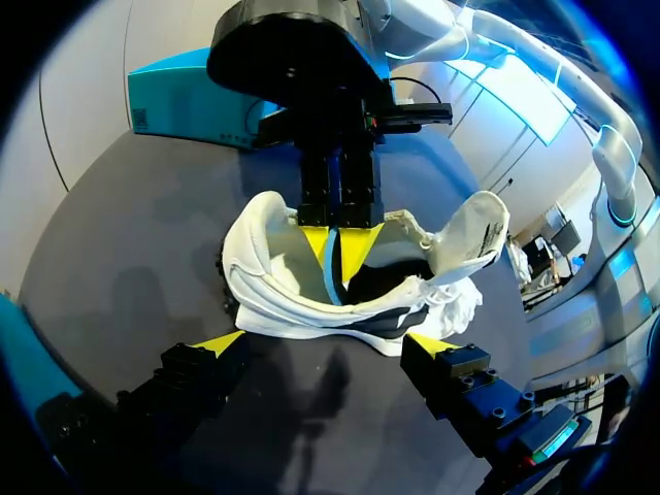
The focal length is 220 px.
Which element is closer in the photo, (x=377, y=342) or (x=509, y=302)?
(x=377, y=342)

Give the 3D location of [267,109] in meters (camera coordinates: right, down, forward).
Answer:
(-0.092, -0.219, 0.273)

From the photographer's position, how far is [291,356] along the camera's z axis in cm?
18.4

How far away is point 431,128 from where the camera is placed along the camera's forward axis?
31.14 inches

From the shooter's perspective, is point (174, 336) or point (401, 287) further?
point (174, 336)

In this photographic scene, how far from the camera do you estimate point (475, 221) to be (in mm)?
125

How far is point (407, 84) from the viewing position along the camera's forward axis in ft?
4.697

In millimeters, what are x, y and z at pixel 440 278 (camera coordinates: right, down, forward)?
(69, 16, 120)

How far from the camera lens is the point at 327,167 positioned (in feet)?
0.403

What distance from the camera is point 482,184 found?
1875mm

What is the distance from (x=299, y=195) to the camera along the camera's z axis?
0.960ft

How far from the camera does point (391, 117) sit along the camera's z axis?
0.322 feet

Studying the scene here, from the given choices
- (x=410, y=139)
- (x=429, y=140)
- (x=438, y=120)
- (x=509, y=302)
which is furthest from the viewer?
(x=429, y=140)

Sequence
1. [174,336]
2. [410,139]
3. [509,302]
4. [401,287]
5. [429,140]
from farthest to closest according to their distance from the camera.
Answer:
1. [429,140]
2. [410,139]
3. [509,302]
4. [174,336]
5. [401,287]

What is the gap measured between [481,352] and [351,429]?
169 millimetres

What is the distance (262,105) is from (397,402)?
0.410 meters

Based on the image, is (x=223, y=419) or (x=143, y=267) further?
(x=143, y=267)

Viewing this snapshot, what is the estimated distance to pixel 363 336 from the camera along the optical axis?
0.652 ft

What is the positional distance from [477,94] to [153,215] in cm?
232.8

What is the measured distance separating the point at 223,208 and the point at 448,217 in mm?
408

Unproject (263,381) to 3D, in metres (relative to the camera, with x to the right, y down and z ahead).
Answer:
(-0.057, 0.114, 0.164)

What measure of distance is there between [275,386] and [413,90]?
86.75 inches

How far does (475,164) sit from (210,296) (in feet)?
8.109
